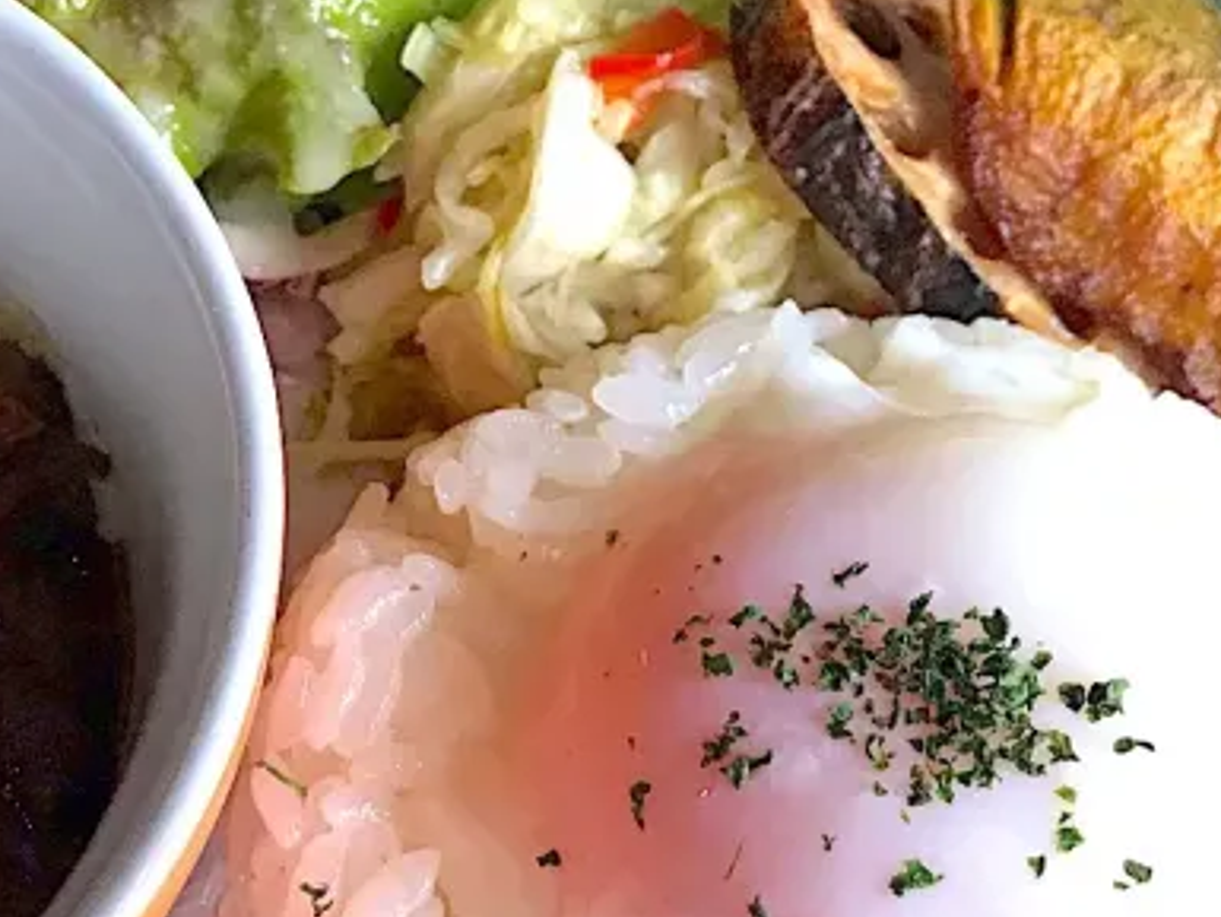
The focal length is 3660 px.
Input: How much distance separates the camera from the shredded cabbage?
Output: 278 millimeters.
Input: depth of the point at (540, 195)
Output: It's about 277 millimeters away.
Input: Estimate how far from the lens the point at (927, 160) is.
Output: Estimated at 269 millimeters.
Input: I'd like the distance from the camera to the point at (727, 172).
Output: Depth: 280 millimeters.
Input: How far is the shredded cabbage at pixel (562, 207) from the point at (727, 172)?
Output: ~13 millimeters
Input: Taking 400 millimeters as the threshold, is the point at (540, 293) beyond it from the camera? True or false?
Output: False.
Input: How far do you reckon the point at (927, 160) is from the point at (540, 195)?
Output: Best guess: 29 millimeters.
